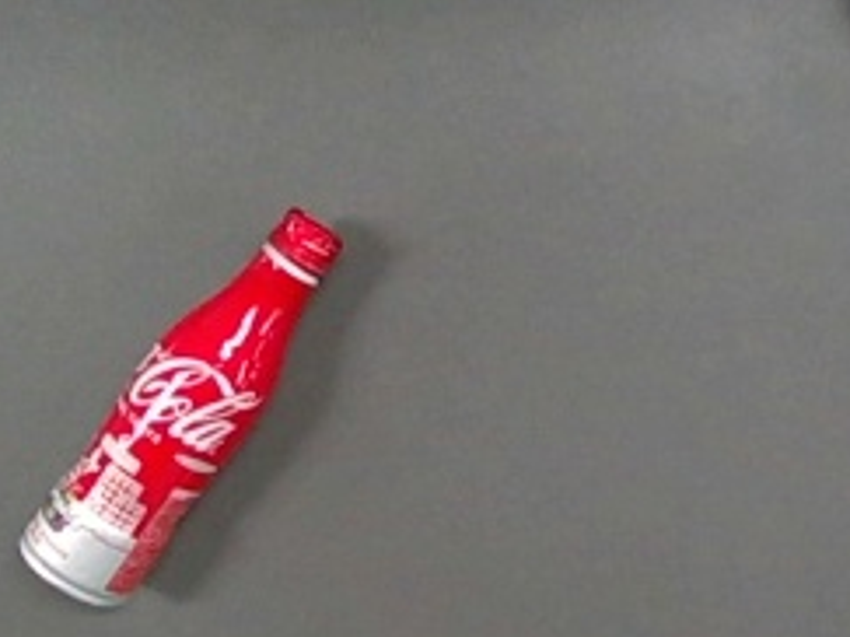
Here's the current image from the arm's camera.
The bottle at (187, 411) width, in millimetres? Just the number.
52
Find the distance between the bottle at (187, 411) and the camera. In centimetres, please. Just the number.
56.0
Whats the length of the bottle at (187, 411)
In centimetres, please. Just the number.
19.1
